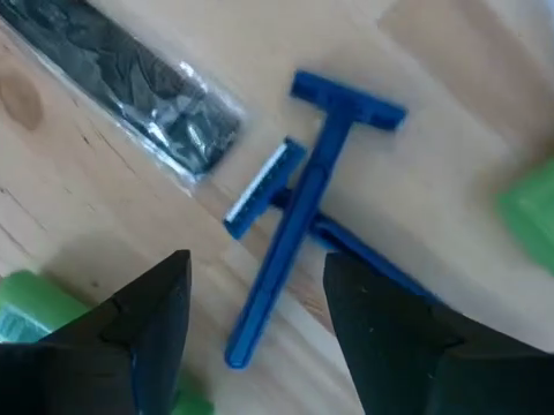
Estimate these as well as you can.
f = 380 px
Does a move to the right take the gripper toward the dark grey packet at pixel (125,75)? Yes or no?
No.
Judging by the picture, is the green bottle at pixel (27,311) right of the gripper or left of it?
Left.
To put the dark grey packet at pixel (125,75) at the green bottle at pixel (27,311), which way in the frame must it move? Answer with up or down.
Down.
